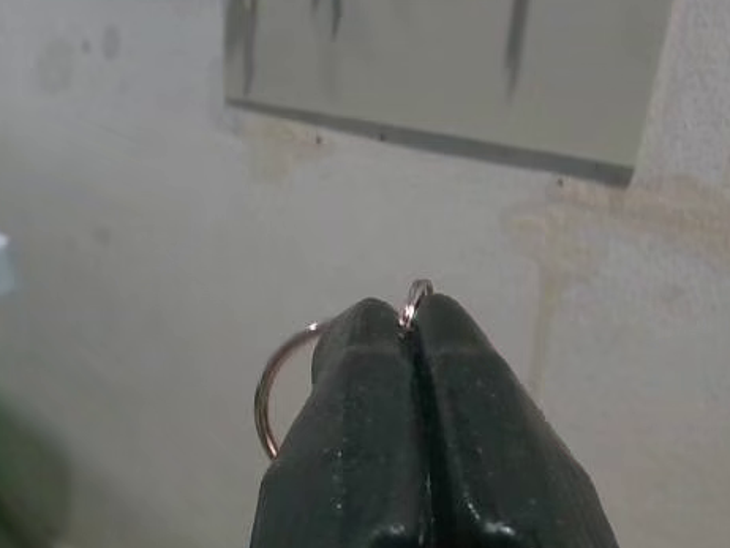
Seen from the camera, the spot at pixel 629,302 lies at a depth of 34.5 cm.
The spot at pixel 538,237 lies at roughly 36.6 cm from the camera.
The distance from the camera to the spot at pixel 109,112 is 59.2 cm.
